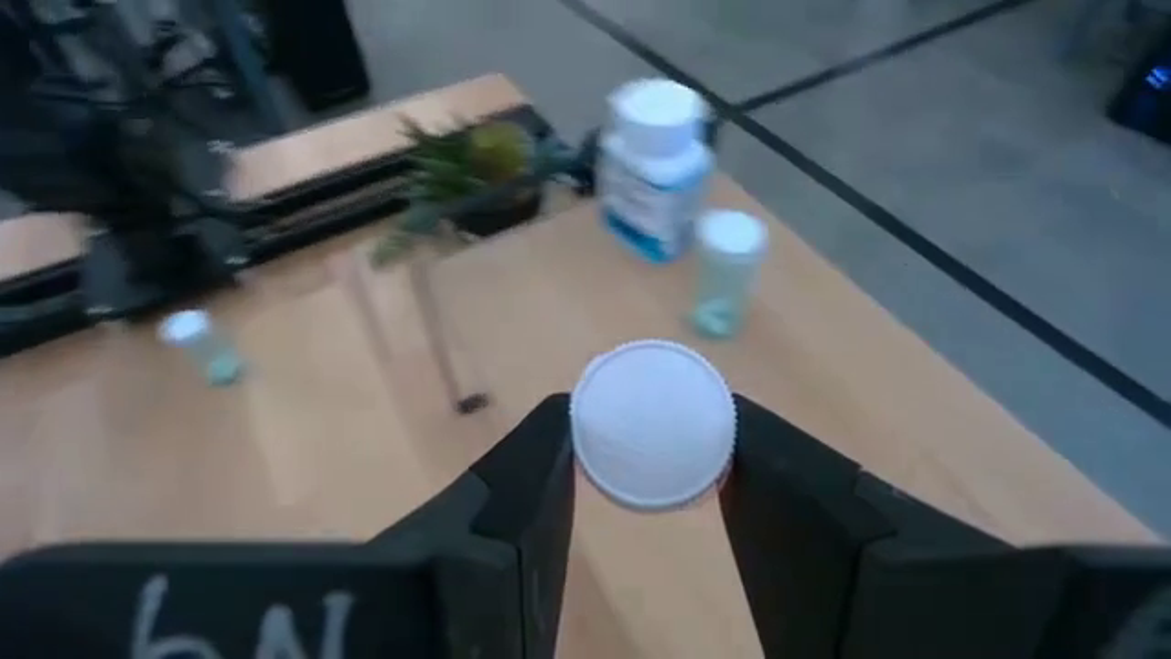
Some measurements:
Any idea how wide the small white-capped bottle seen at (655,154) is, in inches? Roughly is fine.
That'd be about 2 inches.

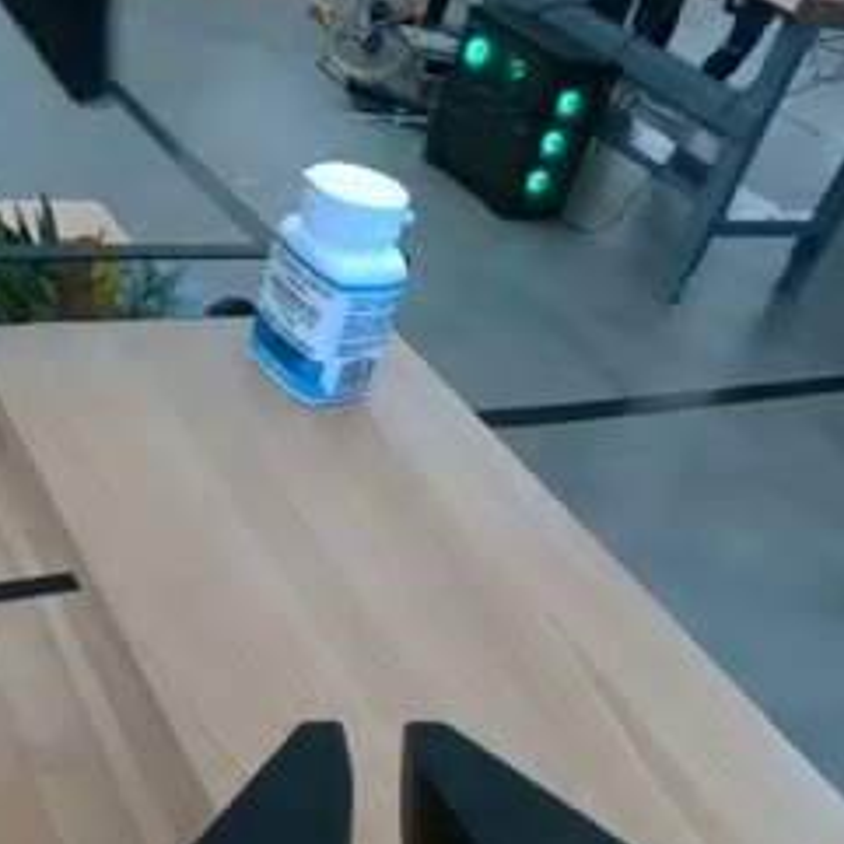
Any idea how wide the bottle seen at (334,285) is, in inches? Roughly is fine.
That'd be about 2 inches.

